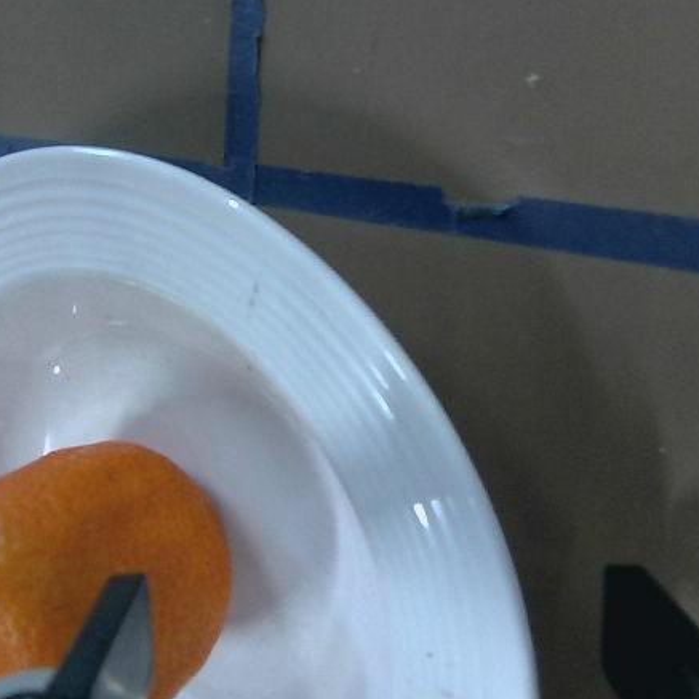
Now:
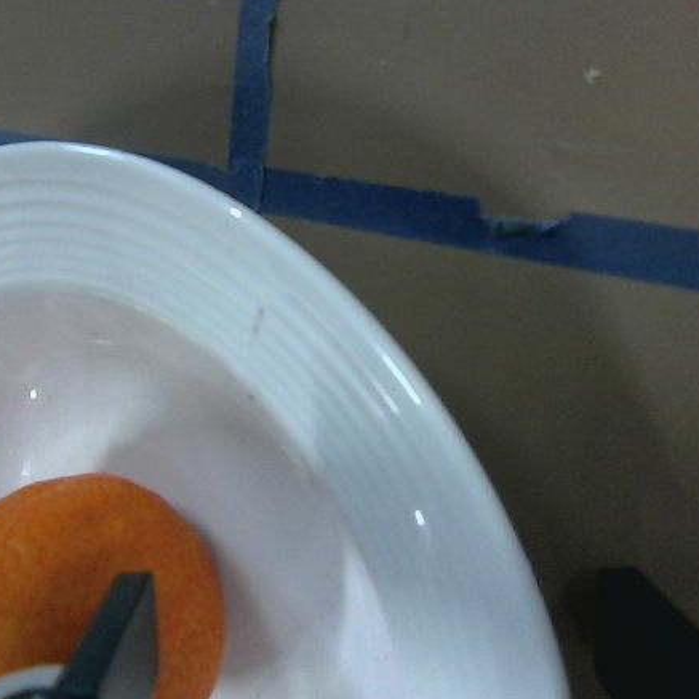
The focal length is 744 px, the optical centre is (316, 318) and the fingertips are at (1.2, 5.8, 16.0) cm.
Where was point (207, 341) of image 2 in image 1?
[209, 316]
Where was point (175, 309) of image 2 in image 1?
[181, 289]
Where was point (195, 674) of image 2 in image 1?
[207, 611]
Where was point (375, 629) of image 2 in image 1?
[364, 569]
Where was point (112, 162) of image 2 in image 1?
[121, 162]
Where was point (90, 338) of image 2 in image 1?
[106, 319]
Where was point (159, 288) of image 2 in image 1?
[166, 271]
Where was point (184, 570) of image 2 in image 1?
[194, 521]
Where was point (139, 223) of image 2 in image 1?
[148, 215]
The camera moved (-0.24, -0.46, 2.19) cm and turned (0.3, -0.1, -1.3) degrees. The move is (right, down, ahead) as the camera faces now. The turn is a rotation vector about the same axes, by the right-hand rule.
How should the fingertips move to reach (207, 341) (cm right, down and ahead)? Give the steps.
Same point in image 1: (209, 316)
Lens distortion: small
With the camera's turn undone = (209, 316) rotated by (-0.3, 0.1, 1.3) degrees = (210, 317)
Parallax in y = 317 − 341 = -24 px
Pixels from centre = 317 − 318 = -1 px
Depth = (focal length × move down − pixels from centre × move ahead) ÷ parallax = (744 × (-0.46) − (-1) × 2.19) ÷ (-24) = (-342.24 − (-2.19)) ÷ (-24) = -340.05 ÷ (-24) = 14.2 cm
Right of the camera = (x − centre x) × depth ÷ focal length = (207 − 316) × 14.2 ÷ 744 = -2.1 cm
Down from the camera = (y − centre y) × depth ÷ focal length = (341 − 318) × 14.2 ÷ 744 = 0.4 cm
From the fingertips = (right, down, depth) − fingertips = (-2.1, 0.4, 14.2) − (1.2, 5.8, 16.0) = (-3.3, -5.4, -1.8) cm
Is that point where the fingertips would close? no
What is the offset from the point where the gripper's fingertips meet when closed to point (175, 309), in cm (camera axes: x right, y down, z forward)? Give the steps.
Same point in image 1: (181, 289)
Lens distortion: small
With the camera's turn undone = (181, 289) rotated by (-0.3, 0.1, 1.3) degrees = (183, 290)
Parallax in y = 290 − 309 = -19 px
Pixels from centre = 290 − 318 = -28 px
Depth = (focal length × move down − pixels from centre × move ahead) ÷ parallax = (744 × (-0.46) − (-28) × 2.19) ÷ (-19) = (-342.24 − (-61.32)) ÷ (-19) = -280.92 ÷ (-19) = 14.8 cm
Right of the camera = (x − centre x) × depth ÷ focal length = (175 − 316) × 14.8 ÷ 744 = -2.8 cm
Down from the camera = (y − centre y) × depth ÷ focal length = (309 − 318) × 14.8 ÷ 744 = -0.2 cm
From the fingertips = (right, down, depth) − fingertips = (-2.8, -0.2, 14.8) − (1.2, 5.8, 16.0) = (-4.0, -6.0, -1.2) cm
Is that point where the fingertips would close? no
